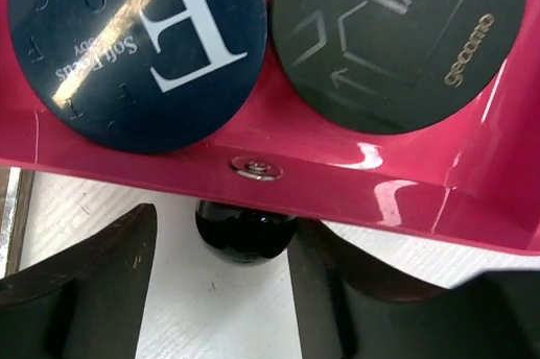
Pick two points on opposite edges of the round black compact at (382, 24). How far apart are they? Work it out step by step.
Real size: about 6.2 cm
Opposite edges: (271, 24), (519, 24)
Size in pixels = 519 - 271 = 248 px
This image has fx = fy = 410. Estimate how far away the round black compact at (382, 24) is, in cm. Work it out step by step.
Depth = focal length * real size / size in pixels = 410 * 6.2 / 248 = 10.2 cm
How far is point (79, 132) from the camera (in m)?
0.110
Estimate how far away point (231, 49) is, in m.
0.103
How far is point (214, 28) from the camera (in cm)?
10.2
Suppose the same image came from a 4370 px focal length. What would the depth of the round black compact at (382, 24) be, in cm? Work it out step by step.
Depth = focal length * real size / size in pixels = 4370 * 6.2 / 248 = 109.2 cm
